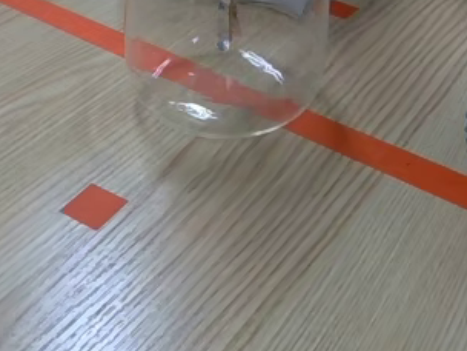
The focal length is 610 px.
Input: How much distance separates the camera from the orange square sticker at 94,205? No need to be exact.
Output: Looks like 25 cm.
